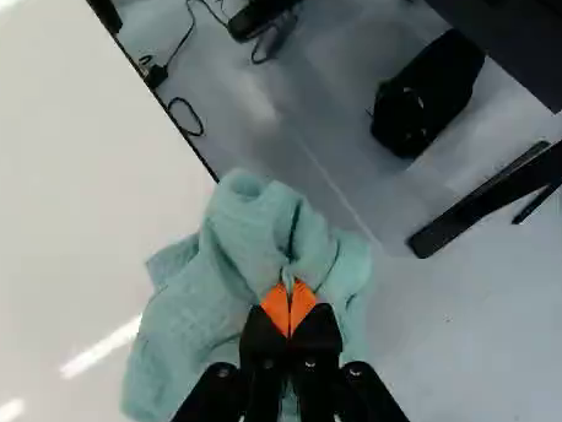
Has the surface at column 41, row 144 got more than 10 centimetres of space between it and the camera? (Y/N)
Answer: Y
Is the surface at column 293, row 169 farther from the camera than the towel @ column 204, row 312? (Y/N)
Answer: Y
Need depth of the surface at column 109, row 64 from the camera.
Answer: roughly 29.9 centimetres
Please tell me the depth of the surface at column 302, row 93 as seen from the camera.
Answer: roughly 117.8 centimetres
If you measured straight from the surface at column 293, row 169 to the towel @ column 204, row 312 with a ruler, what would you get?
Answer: roughly 93.1 centimetres
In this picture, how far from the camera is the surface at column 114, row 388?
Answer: roughly 19.7 centimetres
